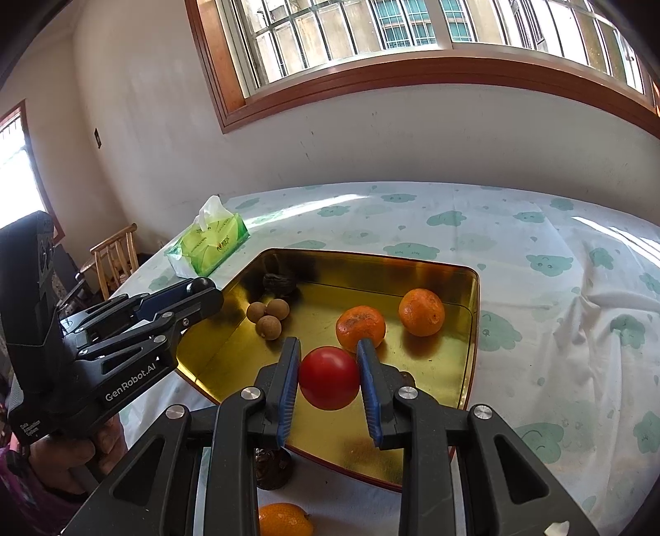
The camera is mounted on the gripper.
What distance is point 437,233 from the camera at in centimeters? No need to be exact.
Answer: 33
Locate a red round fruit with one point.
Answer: 328,378
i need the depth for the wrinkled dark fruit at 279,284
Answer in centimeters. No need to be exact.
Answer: 28
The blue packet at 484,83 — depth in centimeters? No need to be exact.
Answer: not in view
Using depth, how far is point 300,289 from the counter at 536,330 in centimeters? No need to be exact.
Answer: 26
